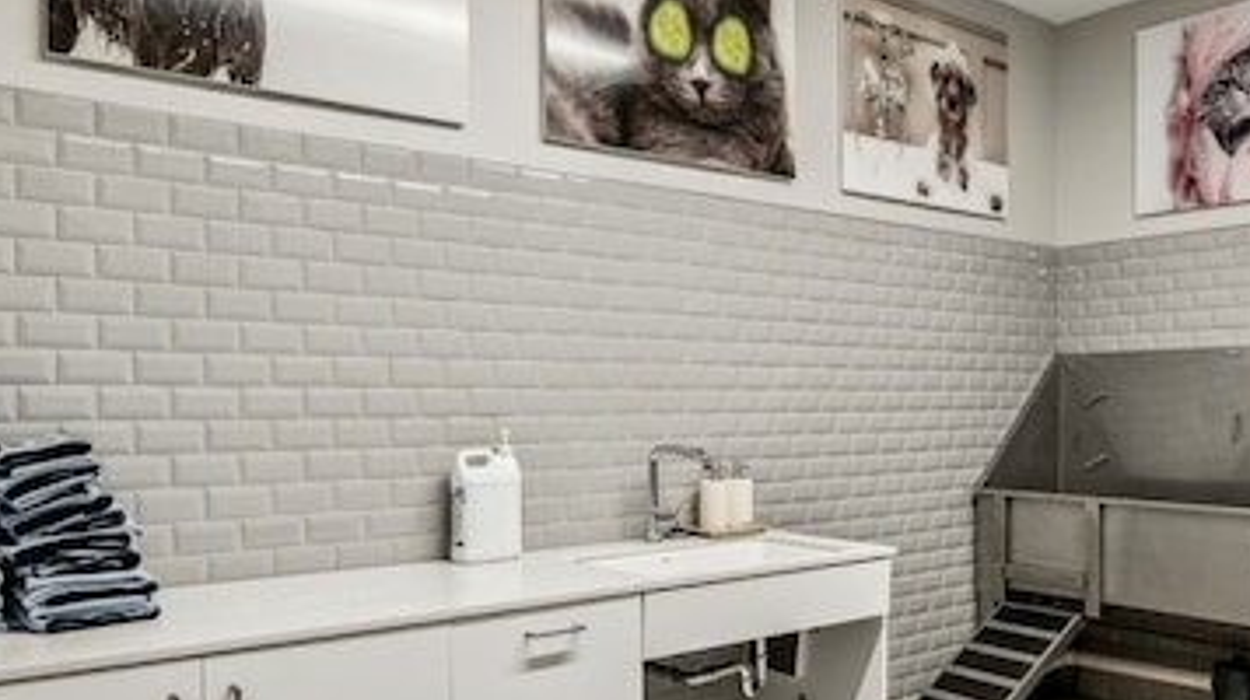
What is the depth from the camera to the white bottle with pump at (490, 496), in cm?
303.1
